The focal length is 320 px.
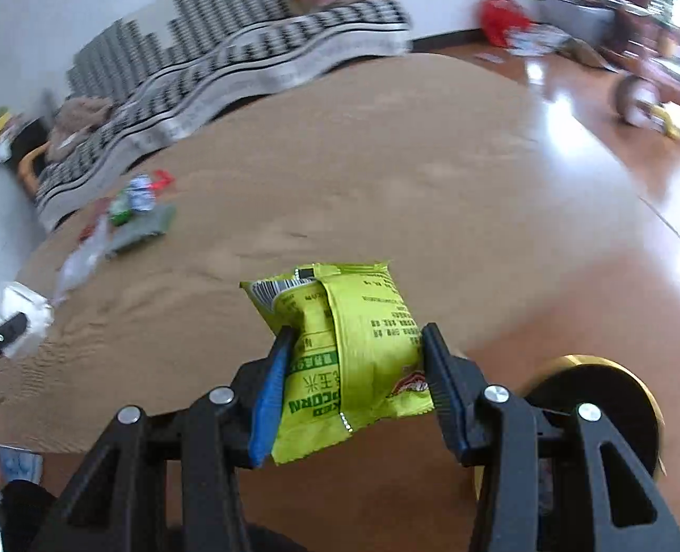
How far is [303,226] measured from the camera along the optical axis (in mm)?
288

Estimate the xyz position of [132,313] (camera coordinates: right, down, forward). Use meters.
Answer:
(-0.223, 0.044, 0.294)

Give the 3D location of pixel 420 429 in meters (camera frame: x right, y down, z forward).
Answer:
(0.046, 0.090, 0.168)

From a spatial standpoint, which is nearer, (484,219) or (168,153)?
(484,219)

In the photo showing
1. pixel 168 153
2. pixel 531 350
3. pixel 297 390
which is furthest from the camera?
pixel 168 153

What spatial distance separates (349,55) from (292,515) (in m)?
1.163

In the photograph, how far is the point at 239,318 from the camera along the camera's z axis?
0.249 metres

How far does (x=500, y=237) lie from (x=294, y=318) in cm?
18.0

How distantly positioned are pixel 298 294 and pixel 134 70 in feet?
5.549

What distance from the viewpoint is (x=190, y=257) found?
0.314 meters

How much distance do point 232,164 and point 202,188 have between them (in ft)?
0.172

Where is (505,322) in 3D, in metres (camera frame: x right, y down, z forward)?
(0.106, 0.031, 0.186)

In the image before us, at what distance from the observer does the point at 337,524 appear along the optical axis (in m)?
0.148

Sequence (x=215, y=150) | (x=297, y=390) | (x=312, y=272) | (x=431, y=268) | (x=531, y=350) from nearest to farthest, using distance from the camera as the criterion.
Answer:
(x=297, y=390)
(x=312, y=272)
(x=531, y=350)
(x=431, y=268)
(x=215, y=150)

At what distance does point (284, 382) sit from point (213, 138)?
20.32 inches

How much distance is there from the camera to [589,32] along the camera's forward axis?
118.0cm

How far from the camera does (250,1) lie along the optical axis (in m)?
1.041

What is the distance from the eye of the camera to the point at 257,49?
0.843 meters

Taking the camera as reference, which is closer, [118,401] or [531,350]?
[531,350]

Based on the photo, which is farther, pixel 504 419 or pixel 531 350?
pixel 531 350

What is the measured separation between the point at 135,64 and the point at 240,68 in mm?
782

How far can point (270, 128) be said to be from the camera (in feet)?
1.434

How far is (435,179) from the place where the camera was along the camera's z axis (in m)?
0.276
